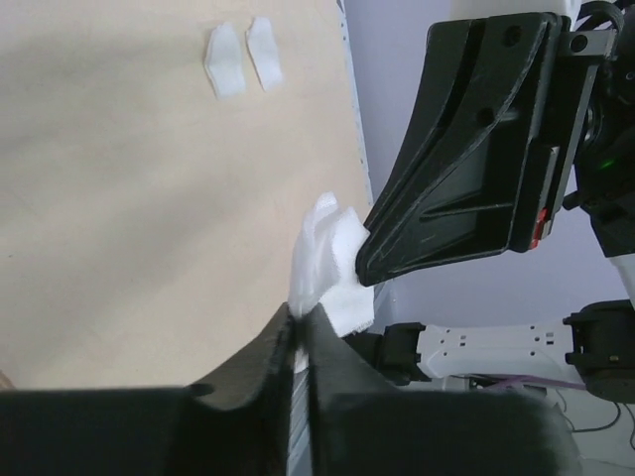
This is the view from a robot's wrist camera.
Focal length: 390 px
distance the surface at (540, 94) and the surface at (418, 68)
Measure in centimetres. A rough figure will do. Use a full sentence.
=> The real-world distance between the surface at (540, 94) and the surface at (418, 68) is approximately 57cm.
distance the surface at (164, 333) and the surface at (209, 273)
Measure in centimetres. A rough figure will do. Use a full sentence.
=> The real-world distance between the surface at (164, 333) and the surface at (209, 273) is approximately 7cm.
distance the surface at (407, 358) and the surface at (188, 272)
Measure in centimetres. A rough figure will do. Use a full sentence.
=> The real-world distance between the surface at (407, 358) and the surface at (188, 272) is approximately 34cm.
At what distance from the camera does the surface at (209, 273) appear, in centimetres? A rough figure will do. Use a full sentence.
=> The surface at (209, 273) lies at roughly 37cm from the camera.
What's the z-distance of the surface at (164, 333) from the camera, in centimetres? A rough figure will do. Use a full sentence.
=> The surface at (164, 333) is at a depth of 32cm.
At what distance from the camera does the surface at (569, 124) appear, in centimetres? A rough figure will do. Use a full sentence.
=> The distance from the camera to the surface at (569, 124) is 16cm.
